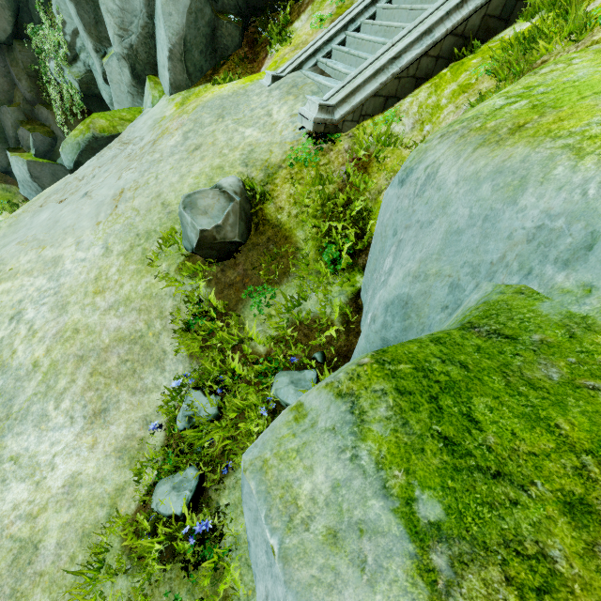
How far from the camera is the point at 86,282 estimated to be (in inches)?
215

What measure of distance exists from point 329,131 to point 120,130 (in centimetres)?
684

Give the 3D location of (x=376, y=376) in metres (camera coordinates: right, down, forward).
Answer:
(0.44, 0.44, 1.74)

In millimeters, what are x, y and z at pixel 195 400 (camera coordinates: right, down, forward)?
(-1475, 1409, 4234)

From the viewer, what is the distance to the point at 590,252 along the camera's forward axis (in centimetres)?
164

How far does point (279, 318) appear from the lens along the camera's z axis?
464 centimetres

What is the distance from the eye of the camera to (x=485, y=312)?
189 cm

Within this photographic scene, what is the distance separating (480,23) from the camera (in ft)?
16.1

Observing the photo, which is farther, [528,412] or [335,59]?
[335,59]

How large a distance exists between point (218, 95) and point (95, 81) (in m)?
6.92

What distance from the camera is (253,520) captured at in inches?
104

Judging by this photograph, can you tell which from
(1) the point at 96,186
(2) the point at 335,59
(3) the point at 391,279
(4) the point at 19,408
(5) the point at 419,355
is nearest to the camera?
(5) the point at 419,355

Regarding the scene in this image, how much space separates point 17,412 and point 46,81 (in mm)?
14553

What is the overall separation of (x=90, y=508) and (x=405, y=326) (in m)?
4.58

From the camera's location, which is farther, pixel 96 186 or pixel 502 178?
pixel 96 186

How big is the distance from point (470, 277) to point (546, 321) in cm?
73

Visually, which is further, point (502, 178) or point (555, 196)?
point (502, 178)

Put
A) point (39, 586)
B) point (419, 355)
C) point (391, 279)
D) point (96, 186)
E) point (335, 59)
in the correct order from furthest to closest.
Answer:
point (96, 186) > point (335, 59) > point (39, 586) > point (391, 279) > point (419, 355)

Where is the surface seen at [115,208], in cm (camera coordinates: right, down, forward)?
(-376, -187, 612)

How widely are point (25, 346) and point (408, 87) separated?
795cm

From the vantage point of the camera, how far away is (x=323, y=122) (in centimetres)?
505

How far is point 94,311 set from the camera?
5.17 meters

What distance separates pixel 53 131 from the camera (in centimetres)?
1450
